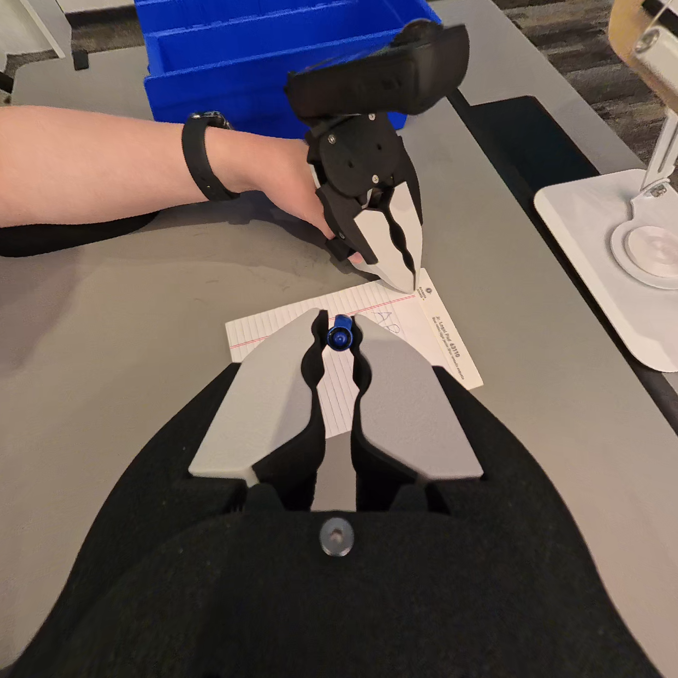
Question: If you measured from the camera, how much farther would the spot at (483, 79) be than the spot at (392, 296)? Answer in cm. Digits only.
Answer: 13.0

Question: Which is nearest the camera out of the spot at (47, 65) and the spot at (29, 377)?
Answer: spot at (29, 377)

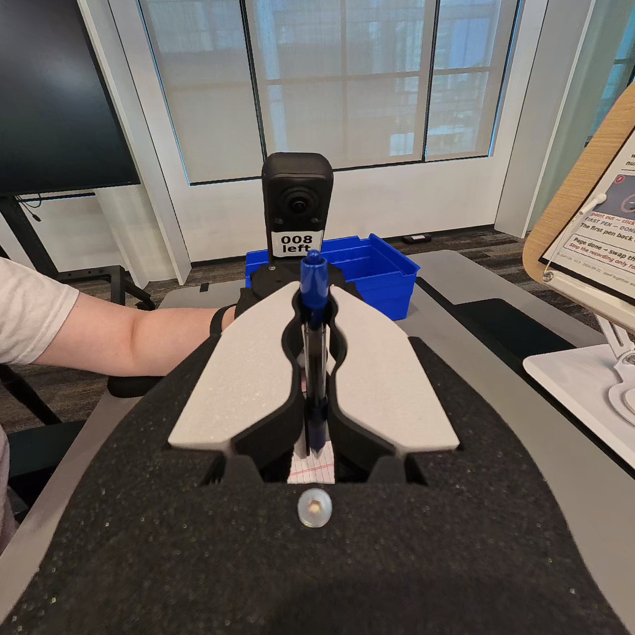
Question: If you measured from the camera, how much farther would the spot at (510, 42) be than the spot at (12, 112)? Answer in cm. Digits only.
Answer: 131.1

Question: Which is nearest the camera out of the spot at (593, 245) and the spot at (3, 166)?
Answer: spot at (593, 245)

